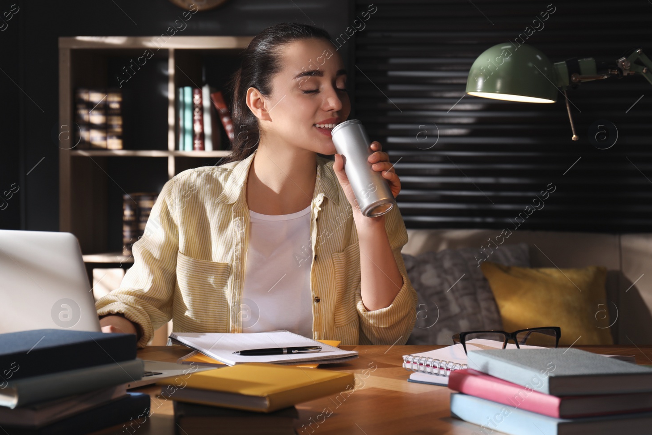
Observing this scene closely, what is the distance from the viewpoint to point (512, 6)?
2919 mm

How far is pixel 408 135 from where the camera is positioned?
2.99 m

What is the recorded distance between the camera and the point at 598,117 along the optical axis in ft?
9.31

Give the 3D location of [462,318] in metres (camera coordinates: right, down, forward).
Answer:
(0.50, 0.37, 2.33)

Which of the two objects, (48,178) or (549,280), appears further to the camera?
(48,178)

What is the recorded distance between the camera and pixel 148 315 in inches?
56.6

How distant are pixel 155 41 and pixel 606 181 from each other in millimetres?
2063

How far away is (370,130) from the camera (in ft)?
9.93

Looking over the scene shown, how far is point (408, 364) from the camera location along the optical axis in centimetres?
107

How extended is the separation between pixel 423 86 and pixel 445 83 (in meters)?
0.10

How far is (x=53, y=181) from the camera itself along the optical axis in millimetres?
3139

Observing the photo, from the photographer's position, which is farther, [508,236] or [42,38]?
[42,38]

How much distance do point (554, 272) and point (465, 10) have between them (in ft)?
4.30

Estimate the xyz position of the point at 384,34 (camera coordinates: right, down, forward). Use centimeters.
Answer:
(28, -86, 302)

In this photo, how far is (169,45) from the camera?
9.06ft

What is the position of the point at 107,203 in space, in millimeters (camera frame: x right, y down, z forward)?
(-1073, -67, 3152)

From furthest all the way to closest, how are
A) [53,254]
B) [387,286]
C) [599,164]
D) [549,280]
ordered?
[599,164] → [549,280] → [387,286] → [53,254]

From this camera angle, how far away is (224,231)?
1637 mm

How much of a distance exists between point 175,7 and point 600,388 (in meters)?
2.87

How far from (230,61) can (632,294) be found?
2055mm

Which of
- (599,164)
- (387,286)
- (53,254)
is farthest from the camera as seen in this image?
(599,164)

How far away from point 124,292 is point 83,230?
1.63m

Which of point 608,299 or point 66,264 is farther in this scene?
point 608,299
